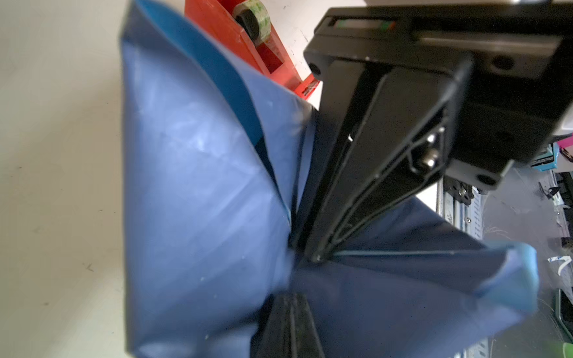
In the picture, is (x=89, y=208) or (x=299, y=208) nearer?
(x=299, y=208)

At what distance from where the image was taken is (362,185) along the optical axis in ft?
0.282

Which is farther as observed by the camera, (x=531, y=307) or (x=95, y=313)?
(x=95, y=313)

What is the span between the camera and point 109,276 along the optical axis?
0.173 metres

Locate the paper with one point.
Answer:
(198, 188)

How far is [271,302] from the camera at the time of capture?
9.4cm

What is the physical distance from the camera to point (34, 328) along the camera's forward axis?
0.150 m

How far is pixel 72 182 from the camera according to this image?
179 mm

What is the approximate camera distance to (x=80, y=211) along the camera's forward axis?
17.6 centimetres

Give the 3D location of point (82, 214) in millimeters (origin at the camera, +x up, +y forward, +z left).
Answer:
(-26, 176, 162)

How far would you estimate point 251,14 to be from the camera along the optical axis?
21.3cm

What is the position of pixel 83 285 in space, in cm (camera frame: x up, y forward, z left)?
(-7.5, 16.5, 15.2)

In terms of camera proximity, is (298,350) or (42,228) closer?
(298,350)

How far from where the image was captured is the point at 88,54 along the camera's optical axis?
0.210 meters

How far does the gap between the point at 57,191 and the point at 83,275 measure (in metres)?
0.065

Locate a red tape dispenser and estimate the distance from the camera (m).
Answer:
[249, 36], 0.221 m

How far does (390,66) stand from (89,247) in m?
0.233
